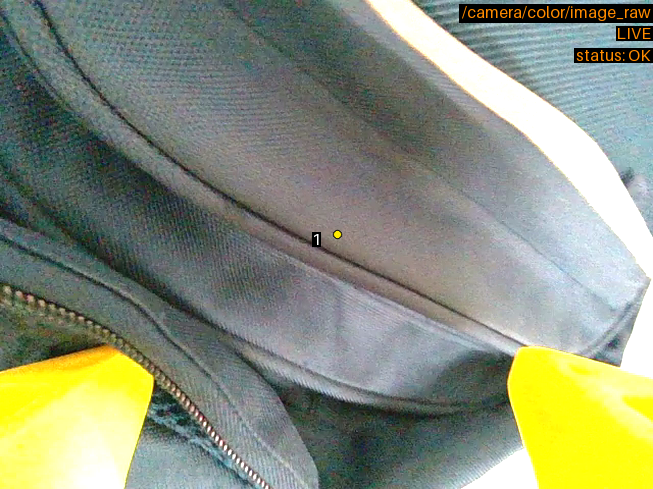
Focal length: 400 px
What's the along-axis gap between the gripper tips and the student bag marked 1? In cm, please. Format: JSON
{"value_cm": 1.6}
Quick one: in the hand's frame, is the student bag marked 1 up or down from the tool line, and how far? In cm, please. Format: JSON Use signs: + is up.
{"up_cm": 2.8}
